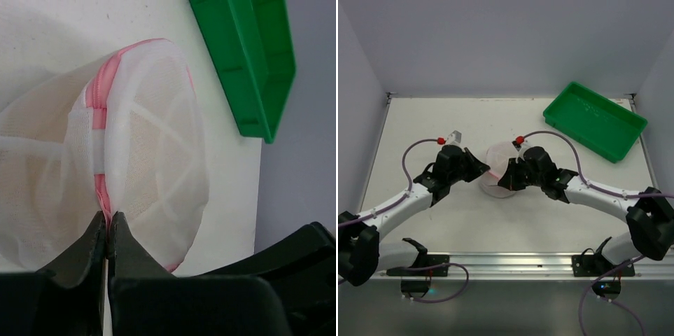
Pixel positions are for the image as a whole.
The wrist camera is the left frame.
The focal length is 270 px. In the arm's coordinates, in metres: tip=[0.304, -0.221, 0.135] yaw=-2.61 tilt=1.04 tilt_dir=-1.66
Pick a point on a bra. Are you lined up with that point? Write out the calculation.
Bra: pixel (34, 186)
Where the gripper would land, going straight down: (17, 191)
Error right in the picture ≈ -0.018 m, ignoring height (the point only appears right of the landing spot because of the viewpoint)
Error up in the picture ≈ 0.013 m
Picture right, in the arm's axes = (cos(yaw), sin(yaw)) = (cos(-2.61), sin(-2.61)) = (-0.862, -0.507)
Picture up, in the arm's axes = (-sin(yaw), cos(yaw)) = (0.507, -0.862)
Move = error right · picture right + error up · picture up = -0.018 · (-0.862, -0.507) + 0.013 · (0.507, -0.862) = (0.022, -0.002) m
Target = tip + move = (0.304, -0.221) + (0.022, -0.002) = (0.326, -0.223) m
Length of the move = √(0.022² + (-0.002)²) = 0.022 m
Lined up (within 0.02 m)? 0.022 ≥ 0.02, so no
